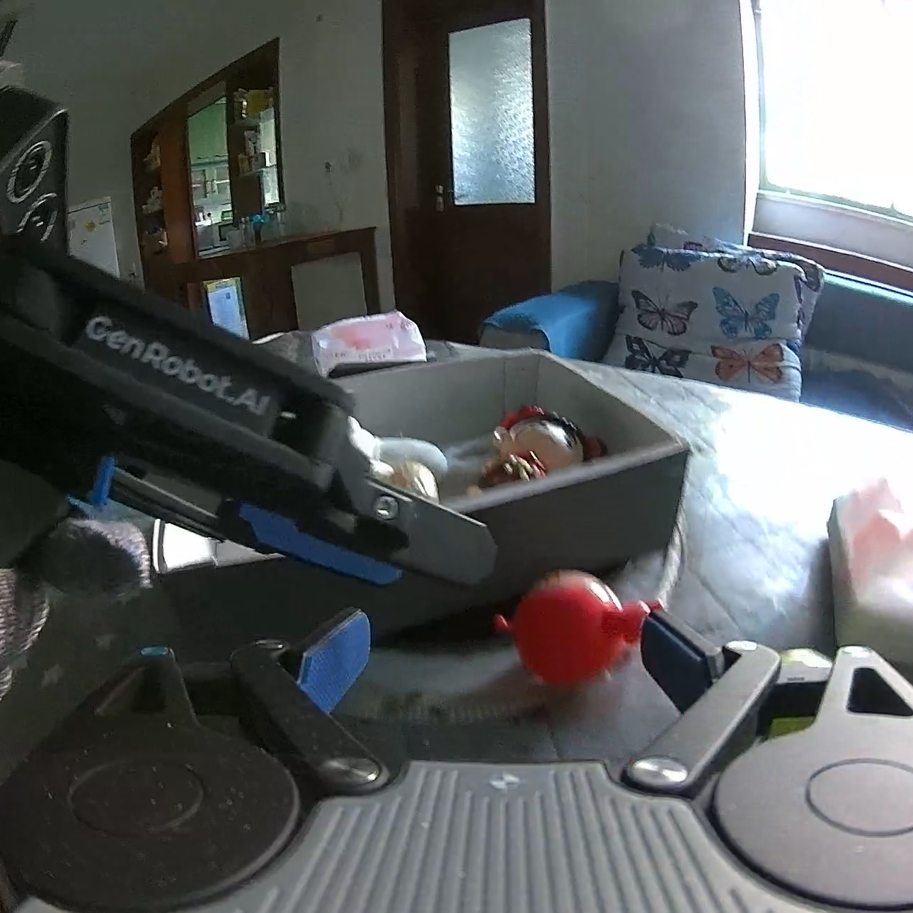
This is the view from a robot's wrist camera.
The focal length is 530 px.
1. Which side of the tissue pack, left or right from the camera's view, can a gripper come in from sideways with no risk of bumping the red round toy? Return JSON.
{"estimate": "right"}
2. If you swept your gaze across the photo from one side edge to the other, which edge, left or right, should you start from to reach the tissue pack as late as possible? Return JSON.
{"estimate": "left"}
